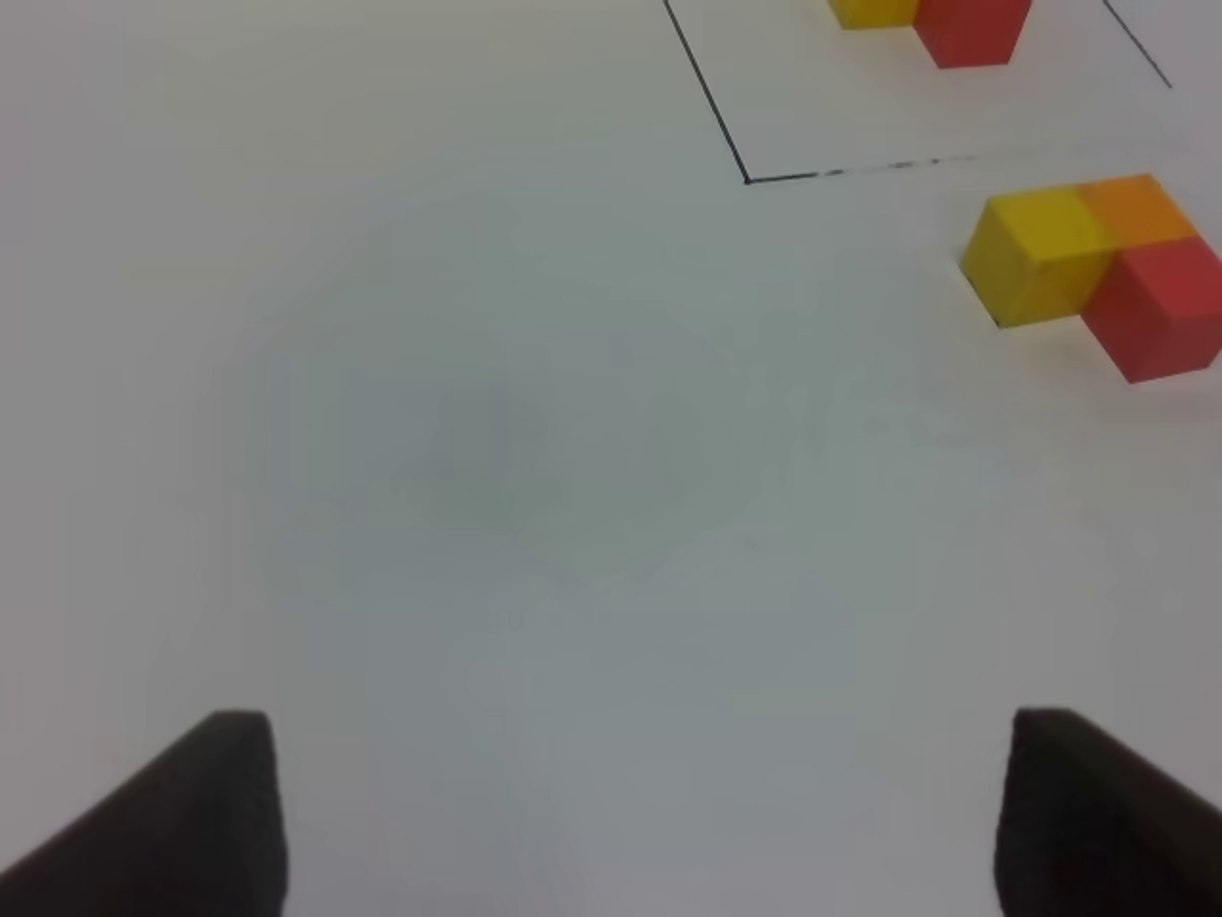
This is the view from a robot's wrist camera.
### Would swinging the camera left bring the red block at [1152, 314] closer to the middle of the image?
no

### In photo terms, if a rope tied to the yellow block at [1037, 258] is pulled leftwards, does the yellow block at [1037, 258] move toward the centre or away from the centre?
toward the centre

